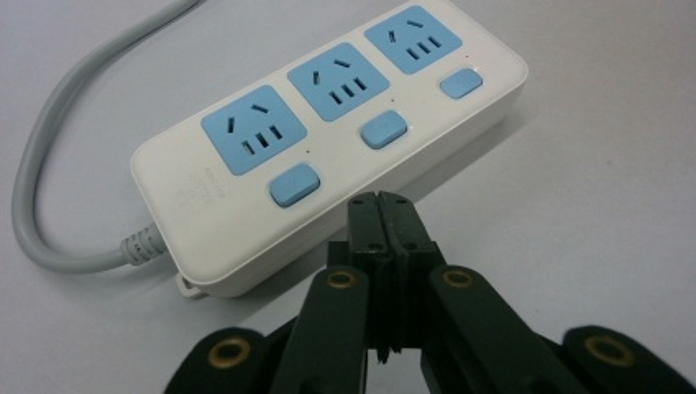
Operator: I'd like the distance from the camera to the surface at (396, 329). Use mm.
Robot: Looks like 81 millimetres.
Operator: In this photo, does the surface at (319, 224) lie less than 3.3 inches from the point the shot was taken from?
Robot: no
